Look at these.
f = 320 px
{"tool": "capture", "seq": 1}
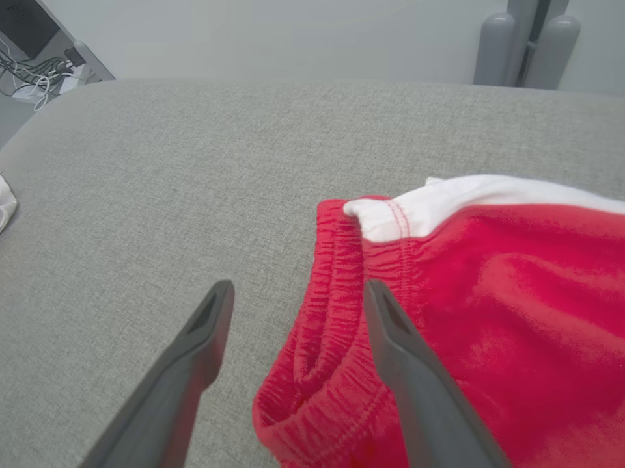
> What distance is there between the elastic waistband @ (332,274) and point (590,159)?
about 147 mm
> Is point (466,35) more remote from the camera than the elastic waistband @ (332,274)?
yes
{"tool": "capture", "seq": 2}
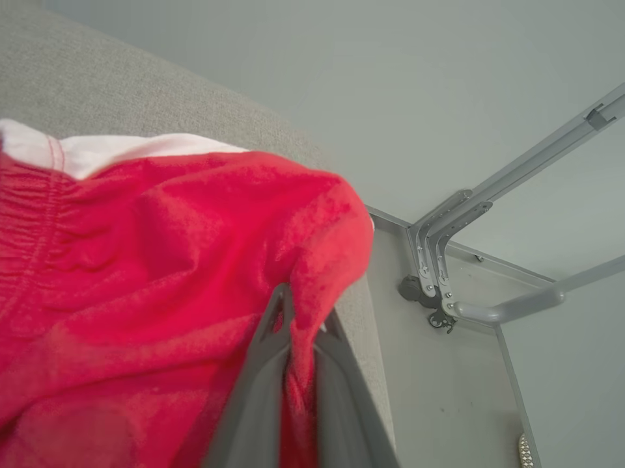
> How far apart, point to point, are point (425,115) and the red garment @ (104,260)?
about 619 mm
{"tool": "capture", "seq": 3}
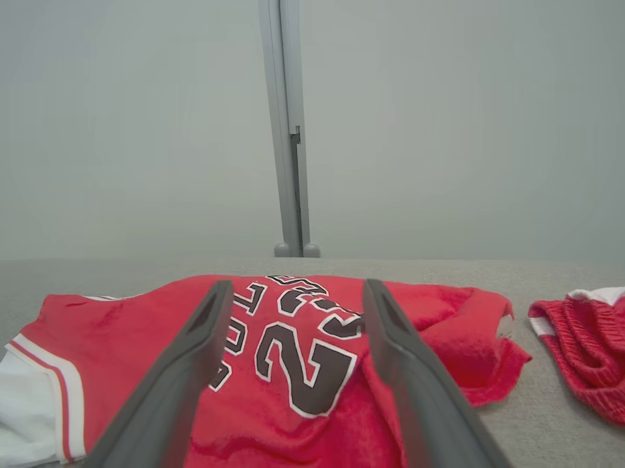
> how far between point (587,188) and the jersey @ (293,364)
about 721 mm
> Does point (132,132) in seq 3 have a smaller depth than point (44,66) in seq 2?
no
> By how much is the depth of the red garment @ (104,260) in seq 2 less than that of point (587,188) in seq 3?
524 mm
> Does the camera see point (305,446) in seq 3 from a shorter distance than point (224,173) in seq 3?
yes
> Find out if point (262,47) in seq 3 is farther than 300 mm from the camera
yes
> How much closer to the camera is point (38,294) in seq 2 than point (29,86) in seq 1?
1377 mm
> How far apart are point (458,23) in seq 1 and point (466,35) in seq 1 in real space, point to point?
about 20 mm
